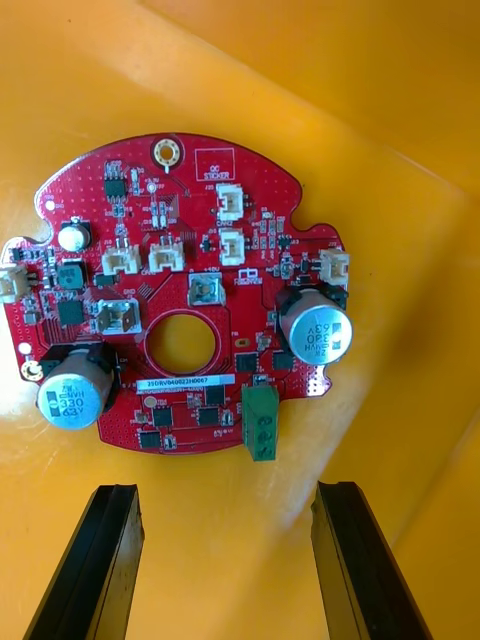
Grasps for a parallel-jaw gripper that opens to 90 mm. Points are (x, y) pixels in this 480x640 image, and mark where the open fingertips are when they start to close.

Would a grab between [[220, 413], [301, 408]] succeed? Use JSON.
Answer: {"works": true}

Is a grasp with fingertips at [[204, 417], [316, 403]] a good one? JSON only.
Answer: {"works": true}

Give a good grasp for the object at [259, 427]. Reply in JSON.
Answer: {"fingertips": [[206, 416], [314, 412]]}

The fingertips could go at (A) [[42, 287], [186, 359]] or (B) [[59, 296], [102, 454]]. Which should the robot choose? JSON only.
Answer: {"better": "B", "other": "misses"}

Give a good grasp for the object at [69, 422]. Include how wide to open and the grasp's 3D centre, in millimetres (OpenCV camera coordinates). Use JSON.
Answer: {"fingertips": [[12, 349], [153, 413]], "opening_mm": 40, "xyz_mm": [-39, 20, 106]}

